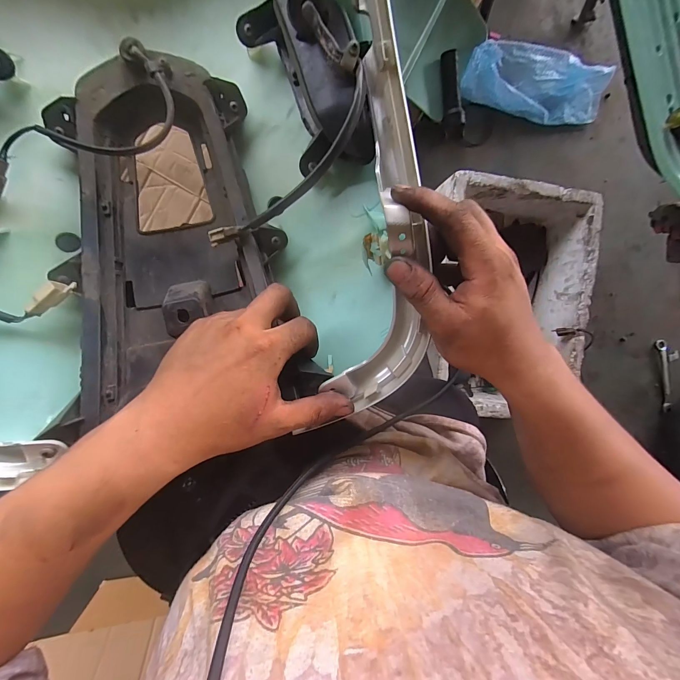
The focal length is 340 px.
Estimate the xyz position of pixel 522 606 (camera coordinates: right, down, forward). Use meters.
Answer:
(0.091, 0.133, 0.168)

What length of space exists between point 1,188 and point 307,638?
401mm

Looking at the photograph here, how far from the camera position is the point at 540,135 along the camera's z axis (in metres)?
0.775

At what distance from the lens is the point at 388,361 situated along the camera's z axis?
266 mm

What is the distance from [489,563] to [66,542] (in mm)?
244

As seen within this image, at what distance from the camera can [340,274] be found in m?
0.298

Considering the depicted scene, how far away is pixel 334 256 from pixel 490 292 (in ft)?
0.465

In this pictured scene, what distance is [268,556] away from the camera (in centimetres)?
21.3

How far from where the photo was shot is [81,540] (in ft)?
0.650

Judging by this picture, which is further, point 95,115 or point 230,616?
point 95,115

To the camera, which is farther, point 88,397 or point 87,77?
point 87,77

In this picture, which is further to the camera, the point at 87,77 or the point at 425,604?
the point at 87,77

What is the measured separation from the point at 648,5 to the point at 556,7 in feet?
1.674

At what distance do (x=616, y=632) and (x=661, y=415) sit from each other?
0.983 metres

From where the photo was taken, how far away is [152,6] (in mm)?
326

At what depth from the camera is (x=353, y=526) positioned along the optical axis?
0.730 feet

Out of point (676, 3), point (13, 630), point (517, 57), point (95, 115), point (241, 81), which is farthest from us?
point (517, 57)

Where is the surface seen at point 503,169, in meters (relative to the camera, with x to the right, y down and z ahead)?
(0.376, -0.392, 0.771)

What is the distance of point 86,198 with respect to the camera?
0.289 metres

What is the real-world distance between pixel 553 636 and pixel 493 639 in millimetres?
27

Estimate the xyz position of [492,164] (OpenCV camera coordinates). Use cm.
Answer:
(34.7, -39.8, 76.3)

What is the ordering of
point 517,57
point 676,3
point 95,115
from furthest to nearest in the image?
point 517,57
point 676,3
point 95,115

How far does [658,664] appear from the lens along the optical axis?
0.142 m
